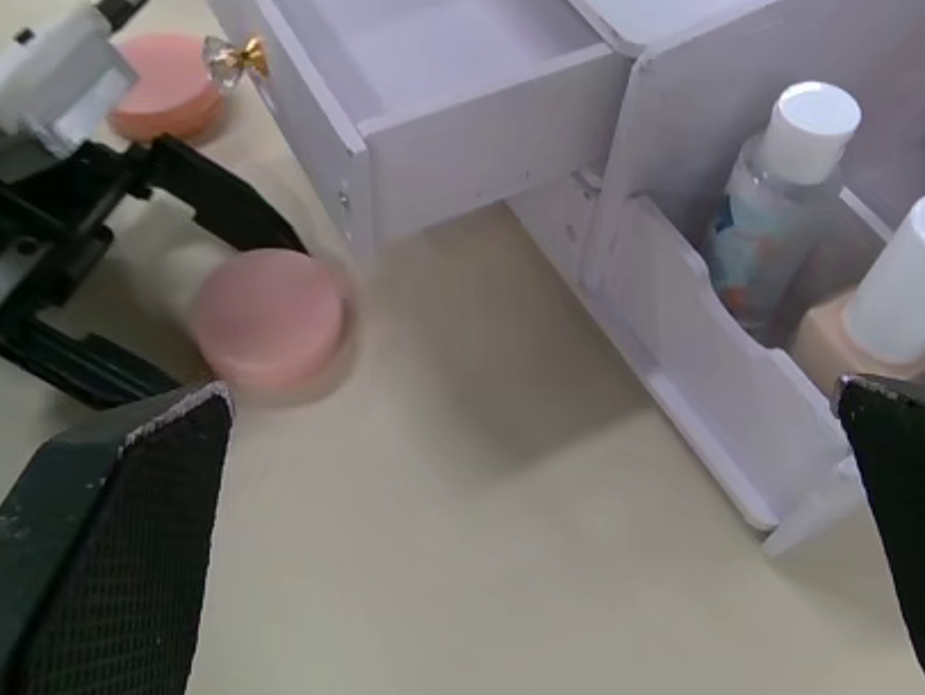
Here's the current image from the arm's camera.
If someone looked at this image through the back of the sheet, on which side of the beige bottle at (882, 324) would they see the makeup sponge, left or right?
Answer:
Right.
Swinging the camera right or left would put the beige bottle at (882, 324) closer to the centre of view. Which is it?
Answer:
Right.
